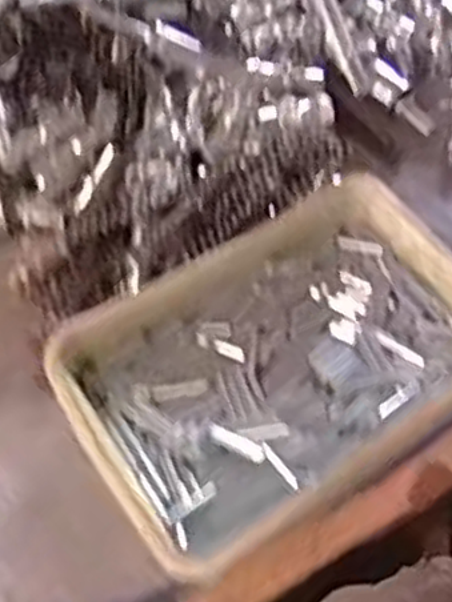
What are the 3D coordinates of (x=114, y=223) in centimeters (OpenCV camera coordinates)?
(-6.1, -4.3, 49.9)

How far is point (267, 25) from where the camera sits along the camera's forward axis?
1.884ft

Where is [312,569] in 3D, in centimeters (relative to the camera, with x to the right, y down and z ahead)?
(4.0, 11.9, 41.7)

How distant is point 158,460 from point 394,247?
17.3cm

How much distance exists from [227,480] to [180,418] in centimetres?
3.9

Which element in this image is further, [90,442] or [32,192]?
[32,192]

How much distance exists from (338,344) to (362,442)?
58 millimetres

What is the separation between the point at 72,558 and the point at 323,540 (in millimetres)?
111

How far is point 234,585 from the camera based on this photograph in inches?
16.08

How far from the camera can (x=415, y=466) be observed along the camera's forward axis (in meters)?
0.438

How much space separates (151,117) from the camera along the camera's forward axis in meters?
0.549

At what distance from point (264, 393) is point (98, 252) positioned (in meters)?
0.124

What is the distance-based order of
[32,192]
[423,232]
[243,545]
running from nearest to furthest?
[243,545]
[423,232]
[32,192]

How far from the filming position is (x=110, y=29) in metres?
0.560

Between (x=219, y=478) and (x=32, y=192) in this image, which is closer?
(x=219, y=478)

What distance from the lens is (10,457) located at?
1.483ft

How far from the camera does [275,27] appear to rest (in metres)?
0.574

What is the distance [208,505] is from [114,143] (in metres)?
0.222

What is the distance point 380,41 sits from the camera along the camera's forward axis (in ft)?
1.911

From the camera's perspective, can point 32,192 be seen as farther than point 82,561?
Yes

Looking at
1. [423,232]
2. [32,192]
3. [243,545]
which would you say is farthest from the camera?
[32,192]

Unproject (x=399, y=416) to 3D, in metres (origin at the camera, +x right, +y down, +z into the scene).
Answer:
(0.085, 0.056, 0.442)

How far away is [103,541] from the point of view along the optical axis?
0.424m
